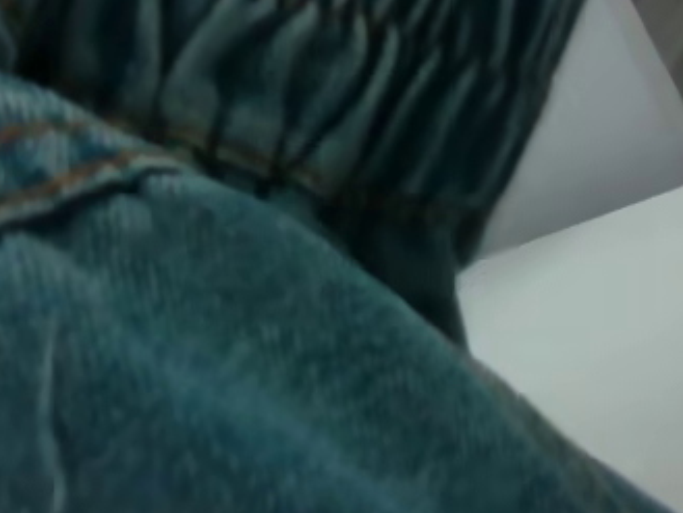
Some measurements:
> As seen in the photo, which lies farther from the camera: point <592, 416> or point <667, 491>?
point <592, 416>
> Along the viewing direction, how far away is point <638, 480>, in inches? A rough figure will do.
16
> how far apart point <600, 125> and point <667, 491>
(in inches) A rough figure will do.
13
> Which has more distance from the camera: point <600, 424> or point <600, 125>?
point <600, 125>
